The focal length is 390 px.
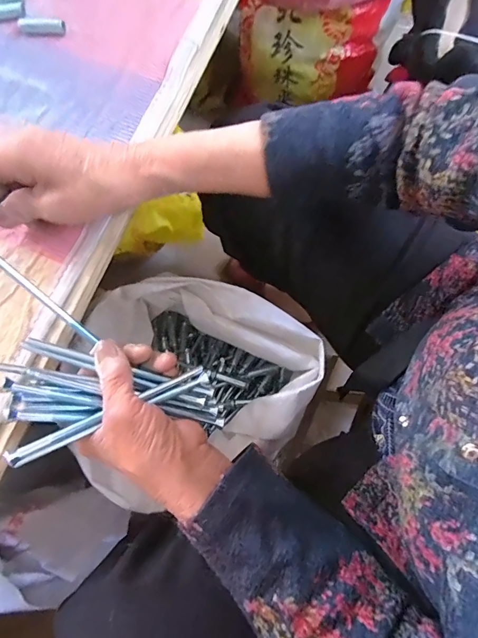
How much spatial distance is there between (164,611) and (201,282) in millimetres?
308

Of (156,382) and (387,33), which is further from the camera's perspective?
(387,33)

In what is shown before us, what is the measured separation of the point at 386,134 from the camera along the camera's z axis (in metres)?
0.264

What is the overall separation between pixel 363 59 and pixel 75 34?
569mm

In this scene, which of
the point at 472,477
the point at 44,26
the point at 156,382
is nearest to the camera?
the point at 472,477

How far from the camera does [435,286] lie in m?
0.382

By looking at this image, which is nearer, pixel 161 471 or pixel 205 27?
pixel 161 471

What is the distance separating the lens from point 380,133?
265 mm

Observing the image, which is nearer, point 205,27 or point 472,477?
point 472,477

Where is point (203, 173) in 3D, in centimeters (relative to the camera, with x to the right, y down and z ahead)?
(-2.6, -10.6, 28.3)

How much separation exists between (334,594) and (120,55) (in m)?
0.490

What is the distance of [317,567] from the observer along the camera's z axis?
0.275 meters

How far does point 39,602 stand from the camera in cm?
45.1

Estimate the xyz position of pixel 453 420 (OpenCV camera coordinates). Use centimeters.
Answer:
(13.6, 6.4, 24.4)

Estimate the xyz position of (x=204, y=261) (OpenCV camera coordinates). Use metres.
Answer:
(-0.072, -0.121, 0.819)

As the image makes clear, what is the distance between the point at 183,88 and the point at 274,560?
0.403 m

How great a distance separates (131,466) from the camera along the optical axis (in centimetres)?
26.0

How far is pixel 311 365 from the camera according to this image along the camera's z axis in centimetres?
44.6

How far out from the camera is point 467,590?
19.2cm

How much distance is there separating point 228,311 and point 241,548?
251mm

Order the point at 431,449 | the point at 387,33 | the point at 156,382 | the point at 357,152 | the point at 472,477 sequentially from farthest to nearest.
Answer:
the point at 387,33
the point at 156,382
the point at 357,152
the point at 431,449
the point at 472,477

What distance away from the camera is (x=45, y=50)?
0.372 metres

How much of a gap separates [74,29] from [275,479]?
1.509 ft
